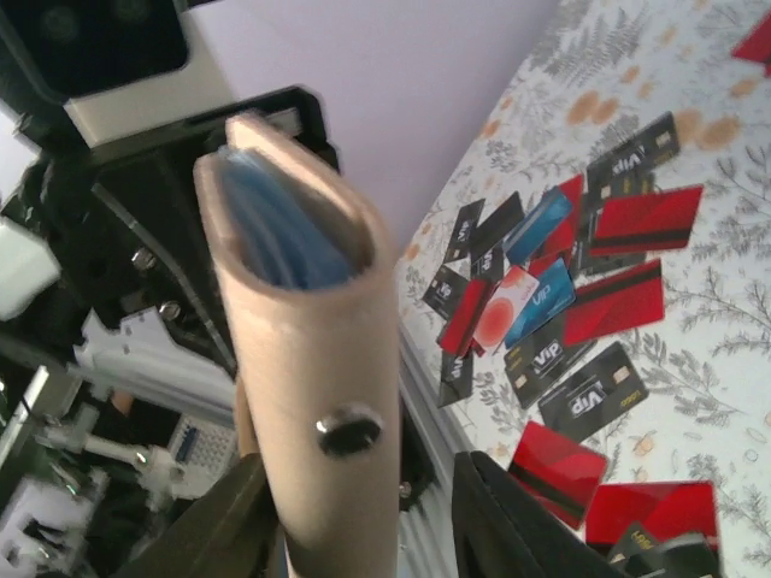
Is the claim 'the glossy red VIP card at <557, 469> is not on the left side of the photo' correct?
yes

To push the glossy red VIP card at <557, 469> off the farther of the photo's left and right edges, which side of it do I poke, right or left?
right

